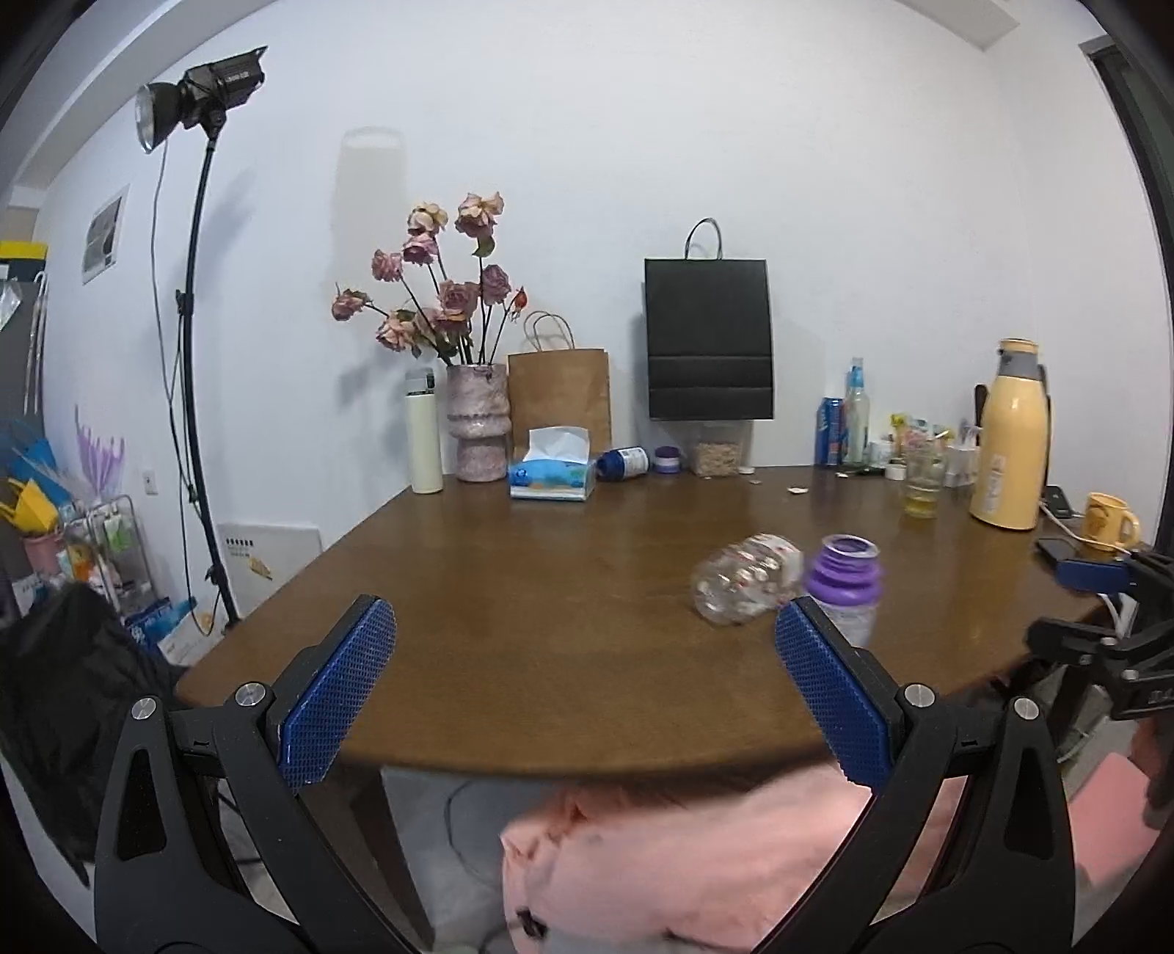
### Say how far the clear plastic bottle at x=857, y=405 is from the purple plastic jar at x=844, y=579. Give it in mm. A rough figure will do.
854 millimeters

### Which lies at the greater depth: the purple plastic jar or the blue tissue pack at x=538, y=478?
the blue tissue pack

